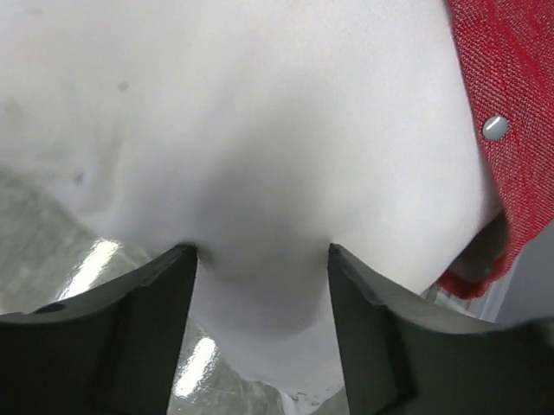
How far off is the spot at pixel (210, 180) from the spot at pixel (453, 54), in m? 0.12
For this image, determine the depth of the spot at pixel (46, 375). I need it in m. 0.06
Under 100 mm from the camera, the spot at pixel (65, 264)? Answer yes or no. No
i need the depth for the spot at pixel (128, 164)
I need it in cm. 14
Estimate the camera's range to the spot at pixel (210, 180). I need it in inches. 6
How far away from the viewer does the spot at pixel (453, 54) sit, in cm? 15
